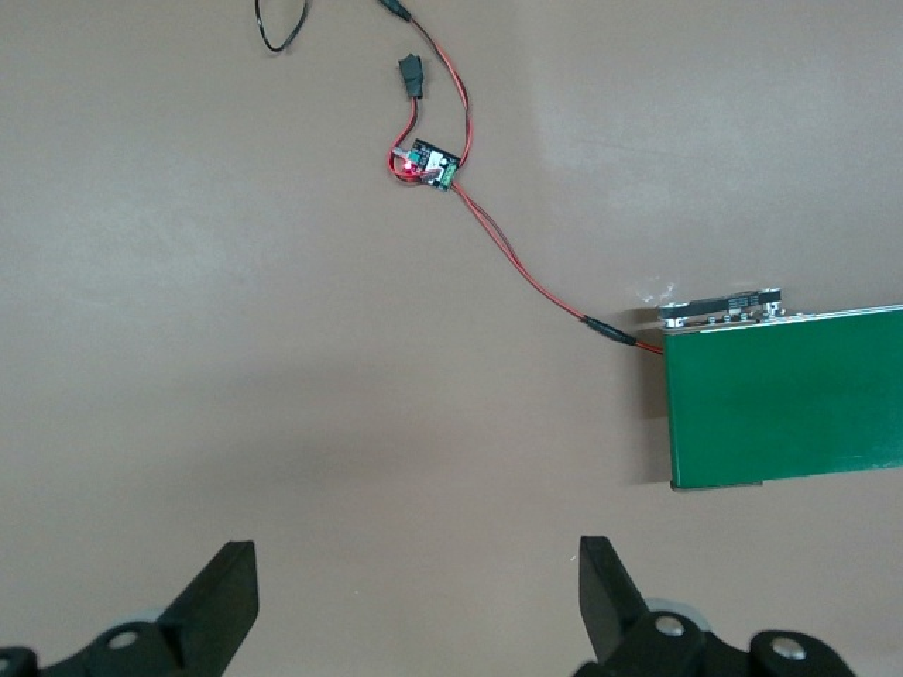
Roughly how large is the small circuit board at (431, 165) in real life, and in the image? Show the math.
Physical size: about 5.0 cm
Edge pixels: (407, 154), (453, 175)
Size in the image = sqrt((453 - 407)^2 + (175 - 154)^2) = 51 px
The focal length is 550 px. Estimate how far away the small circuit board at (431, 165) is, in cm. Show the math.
Depth = focal length * physical size / size in the image = 550 * 5.0 / 51 = 53.9 cm
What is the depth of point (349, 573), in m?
0.622
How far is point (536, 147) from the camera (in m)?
0.539
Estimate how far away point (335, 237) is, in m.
0.562
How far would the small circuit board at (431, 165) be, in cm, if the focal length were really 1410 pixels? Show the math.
Depth = focal length * physical size / size in the image = 1410 * 5.0 / 51 = 138.2 cm
